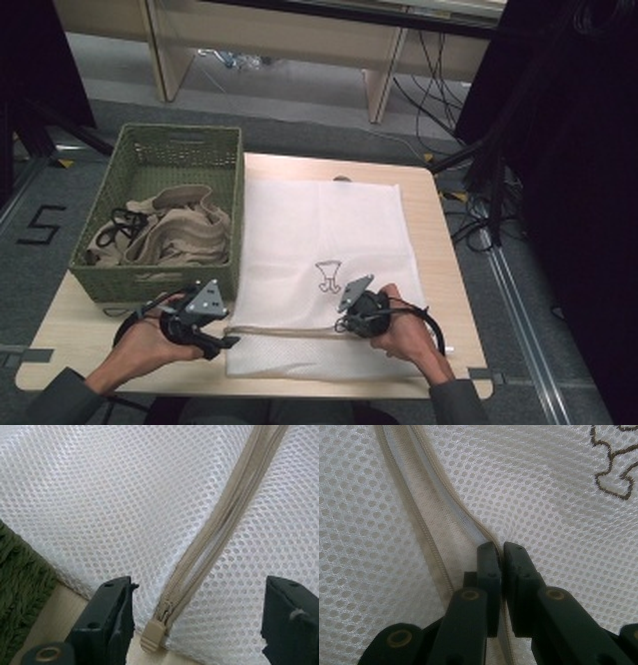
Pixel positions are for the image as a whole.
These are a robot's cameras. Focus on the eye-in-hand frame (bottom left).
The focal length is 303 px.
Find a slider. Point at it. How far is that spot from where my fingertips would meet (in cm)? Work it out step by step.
Where the fingertips would meet: at (200, 598), depth ≈ 11.4 cm
Slider: at (155, 633), depth ≈ 15.8 cm
Ahead = object depth - fingertip depth = 15.8 - 11.4 = 4.4 cm
Right of the fingertips ≈ -2.0 cm
Down from the fingertips ≈ 2.1 cm
Total distance = sqrt(ahead^2 + right^2 + down^2) = sqrt(4.4^2 + (-2.0)^2 + 2.1^2) = 5.3 cm
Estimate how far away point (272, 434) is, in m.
0.20
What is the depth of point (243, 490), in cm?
18.6
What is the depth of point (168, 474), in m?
0.20
